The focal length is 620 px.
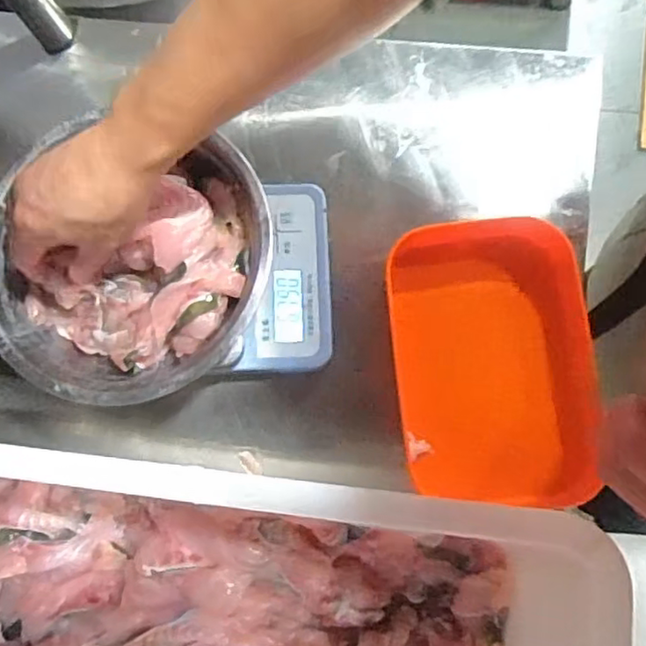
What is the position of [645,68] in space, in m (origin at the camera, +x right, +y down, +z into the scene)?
(0.696, -0.551, 1.382)

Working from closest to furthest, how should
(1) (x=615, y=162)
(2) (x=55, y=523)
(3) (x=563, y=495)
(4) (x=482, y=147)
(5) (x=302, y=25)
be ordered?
(5) (x=302, y=25), (2) (x=55, y=523), (3) (x=563, y=495), (4) (x=482, y=147), (1) (x=615, y=162)

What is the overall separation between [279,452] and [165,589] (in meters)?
0.272

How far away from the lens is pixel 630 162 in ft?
4.720

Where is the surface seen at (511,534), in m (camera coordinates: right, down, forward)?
(0.103, 0.116, 0.351)

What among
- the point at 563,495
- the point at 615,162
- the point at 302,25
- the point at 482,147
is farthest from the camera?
the point at 615,162

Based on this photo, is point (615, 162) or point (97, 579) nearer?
point (97, 579)

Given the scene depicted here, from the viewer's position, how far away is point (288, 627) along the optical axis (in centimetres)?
46.6

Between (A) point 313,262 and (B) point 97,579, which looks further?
(A) point 313,262

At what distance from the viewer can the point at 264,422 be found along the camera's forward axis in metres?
0.706

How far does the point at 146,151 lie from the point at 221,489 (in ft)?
0.667

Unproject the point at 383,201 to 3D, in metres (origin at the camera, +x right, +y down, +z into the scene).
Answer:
(0.055, -0.112, 0.576)

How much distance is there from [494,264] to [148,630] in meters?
0.380

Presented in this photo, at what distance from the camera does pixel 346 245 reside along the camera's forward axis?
595 mm

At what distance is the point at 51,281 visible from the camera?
1.520 feet

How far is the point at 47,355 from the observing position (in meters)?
0.454

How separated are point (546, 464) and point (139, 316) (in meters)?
0.328

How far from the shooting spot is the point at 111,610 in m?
0.434

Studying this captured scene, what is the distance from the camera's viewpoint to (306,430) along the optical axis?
2.328 feet

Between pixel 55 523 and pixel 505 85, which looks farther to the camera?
pixel 505 85

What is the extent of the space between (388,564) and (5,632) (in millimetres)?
279

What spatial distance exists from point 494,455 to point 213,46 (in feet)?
1.168

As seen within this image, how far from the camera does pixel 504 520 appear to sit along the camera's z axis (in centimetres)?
35.6
